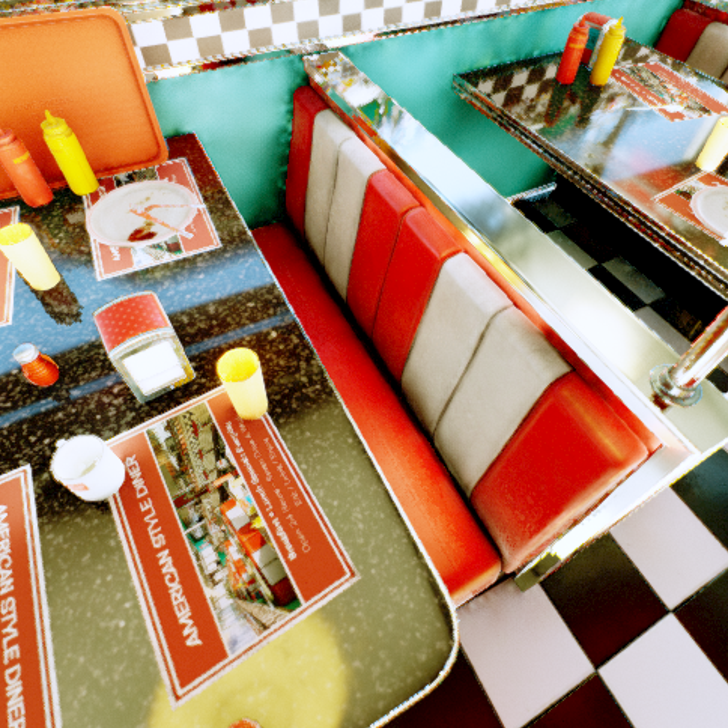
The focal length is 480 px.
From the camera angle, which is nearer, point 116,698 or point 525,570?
point 116,698

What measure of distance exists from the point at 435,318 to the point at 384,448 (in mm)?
438

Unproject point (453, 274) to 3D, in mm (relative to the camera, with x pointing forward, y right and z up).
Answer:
(1146, 218, 221)

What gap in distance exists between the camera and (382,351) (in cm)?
160

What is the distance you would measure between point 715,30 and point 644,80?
1.92ft

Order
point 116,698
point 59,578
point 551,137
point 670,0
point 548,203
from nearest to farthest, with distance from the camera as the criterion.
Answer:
point 116,698 < point 59,578 < point 551,137 < point 670,0 < point 548,203

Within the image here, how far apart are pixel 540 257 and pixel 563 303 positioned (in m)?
0.13

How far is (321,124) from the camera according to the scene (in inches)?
60.5

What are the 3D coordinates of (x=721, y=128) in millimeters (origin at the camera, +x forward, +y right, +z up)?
(1424, 1127, 744)

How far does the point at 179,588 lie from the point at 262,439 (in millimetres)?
280

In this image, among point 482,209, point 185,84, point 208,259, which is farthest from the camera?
point 185,84

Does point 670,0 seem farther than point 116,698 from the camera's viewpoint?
Yes

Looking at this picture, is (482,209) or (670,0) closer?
(482,209)

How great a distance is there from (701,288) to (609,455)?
1892 millimetres

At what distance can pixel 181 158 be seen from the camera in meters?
1.53

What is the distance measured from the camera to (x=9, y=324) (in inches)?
44.9

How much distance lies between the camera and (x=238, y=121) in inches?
66.1

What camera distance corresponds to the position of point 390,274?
4.58ft

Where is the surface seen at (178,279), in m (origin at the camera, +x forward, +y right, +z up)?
(1.23, -0.47, 0.22)

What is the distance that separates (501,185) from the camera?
261 cm

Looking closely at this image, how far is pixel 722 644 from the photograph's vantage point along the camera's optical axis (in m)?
1.59

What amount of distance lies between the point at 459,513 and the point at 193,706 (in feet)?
2.62

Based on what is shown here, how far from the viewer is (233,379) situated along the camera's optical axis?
3.20 feet
